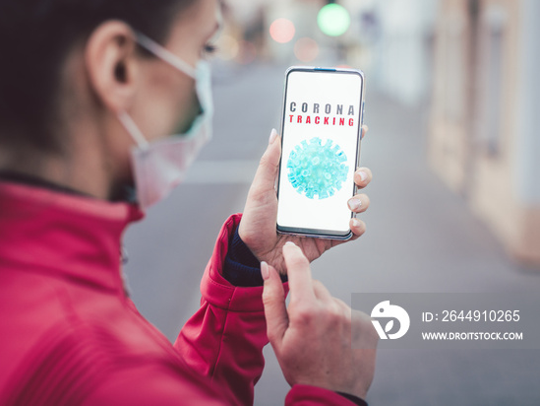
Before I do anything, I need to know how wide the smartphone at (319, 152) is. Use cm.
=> My estimate is 7.3 centimetres.
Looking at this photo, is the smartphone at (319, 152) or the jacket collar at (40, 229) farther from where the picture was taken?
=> The smartphone is the farther one.
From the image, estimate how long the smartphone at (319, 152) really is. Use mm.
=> 157 millimetres or so.
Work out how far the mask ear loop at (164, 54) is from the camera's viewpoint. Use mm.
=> The camera is 824 millimetres from the mask ear loop at (164, 54).
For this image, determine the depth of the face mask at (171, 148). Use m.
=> Maybe 0.909 metres.
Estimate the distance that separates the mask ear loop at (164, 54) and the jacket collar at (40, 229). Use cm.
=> Around 16.7 centimetres.
